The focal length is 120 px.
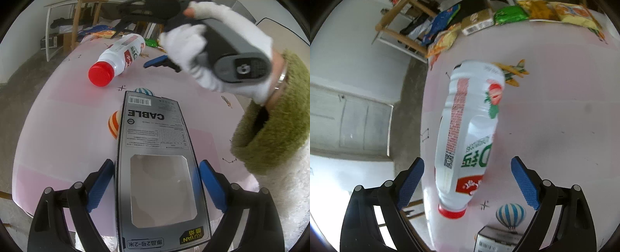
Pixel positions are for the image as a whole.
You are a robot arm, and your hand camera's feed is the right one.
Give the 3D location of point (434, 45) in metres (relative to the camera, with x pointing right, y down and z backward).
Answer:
(-0.078, -0.189, -0.218)

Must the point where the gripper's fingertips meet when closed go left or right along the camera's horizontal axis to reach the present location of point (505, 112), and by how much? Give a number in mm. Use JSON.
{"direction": "right", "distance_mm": 40}

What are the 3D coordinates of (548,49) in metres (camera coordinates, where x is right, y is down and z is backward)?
(0.102, -0.101, -0.101)

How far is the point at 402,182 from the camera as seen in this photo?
0.221 feet

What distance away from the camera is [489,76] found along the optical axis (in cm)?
8.1

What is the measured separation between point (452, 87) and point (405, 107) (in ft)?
4.581

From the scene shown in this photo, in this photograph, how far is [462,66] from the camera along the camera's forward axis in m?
0.091

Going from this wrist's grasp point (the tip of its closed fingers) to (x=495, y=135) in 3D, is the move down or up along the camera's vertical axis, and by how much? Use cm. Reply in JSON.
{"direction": "up", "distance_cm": 2.8}

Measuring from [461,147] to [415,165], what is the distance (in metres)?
0.042

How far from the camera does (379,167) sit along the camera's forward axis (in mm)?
1173

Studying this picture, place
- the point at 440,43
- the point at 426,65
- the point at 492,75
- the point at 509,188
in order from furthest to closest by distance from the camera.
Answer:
the point at 426,65 → the point at 440,43 → the point at 509,188 → the point at 492,75

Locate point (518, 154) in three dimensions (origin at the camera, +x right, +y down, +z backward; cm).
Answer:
(5.2, 2.7, -11.3)

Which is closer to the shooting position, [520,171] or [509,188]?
[520,171]

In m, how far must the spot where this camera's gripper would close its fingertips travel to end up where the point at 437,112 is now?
0.100

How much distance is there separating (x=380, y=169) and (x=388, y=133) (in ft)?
1.733

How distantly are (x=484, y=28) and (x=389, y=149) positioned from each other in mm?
1824

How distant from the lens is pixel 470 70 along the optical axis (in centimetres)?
8.6

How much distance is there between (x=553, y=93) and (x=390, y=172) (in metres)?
1.795

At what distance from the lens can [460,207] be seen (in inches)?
3.92

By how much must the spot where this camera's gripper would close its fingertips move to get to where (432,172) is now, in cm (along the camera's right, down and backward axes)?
(-5.9, 3.6, -4.8)

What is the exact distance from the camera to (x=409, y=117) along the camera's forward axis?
1.162m

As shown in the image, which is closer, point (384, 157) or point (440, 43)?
point (440, 43)

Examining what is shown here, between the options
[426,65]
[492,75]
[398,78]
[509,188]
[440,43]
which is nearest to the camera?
[492,75]

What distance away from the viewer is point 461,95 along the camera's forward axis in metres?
0.089

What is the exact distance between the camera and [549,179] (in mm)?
90

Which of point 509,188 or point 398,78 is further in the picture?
point 398,78

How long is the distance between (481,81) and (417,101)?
46.58 inches
